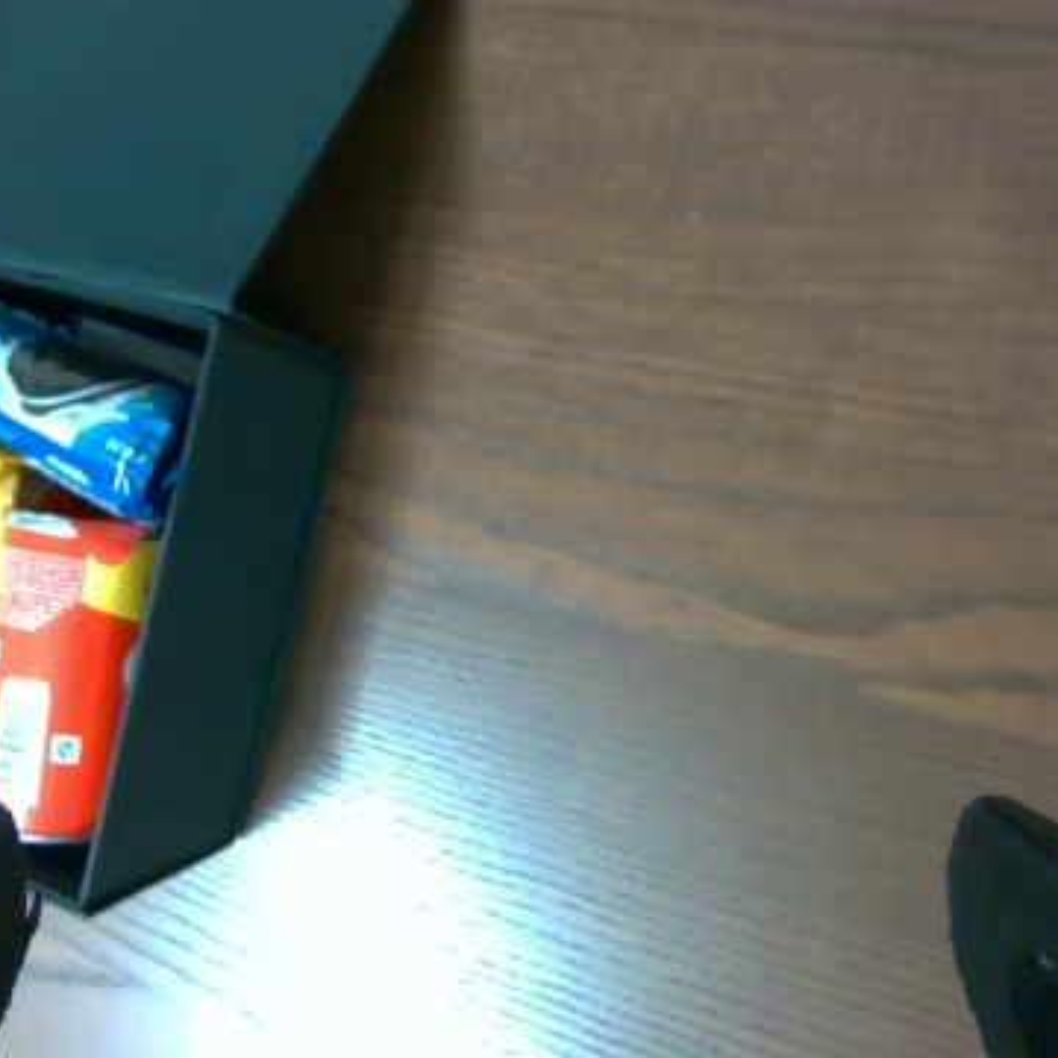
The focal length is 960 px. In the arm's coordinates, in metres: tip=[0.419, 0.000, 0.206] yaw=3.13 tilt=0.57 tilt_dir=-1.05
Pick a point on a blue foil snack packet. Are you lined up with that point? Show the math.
Blue foil snack packet: at (74, 409)
Where the gripper would land: (688, 677)
Gap right in the picture ≈ -0.168 m
Gap up in the picture ≈ 0.078 m
Picture right, in the arm's axes = (cos(yaw), sin(yaw)) = (cos(3.13), sin(3.13)) = (-1.000, 0.012)
Picture up, in the arm's axes = (-sin(yaw), cos(yaw)) = (-0.012, -1.000)
Move = gap right × picture right + gap up × picture up = -0.168 × (-1.000, 0.012) + 0.078 × (-0.012, -1.000) = (0.167, -0.080) m
New position = tip + move = (0.419, 0.000) + (0.167, -0.080) = (0.586, -0.080) m
Distance to move = √(0.167² + (-0.080)²) = 0.185 m
Lined up (within 0.02 m)? 0.185 ≥ 0.02, so no
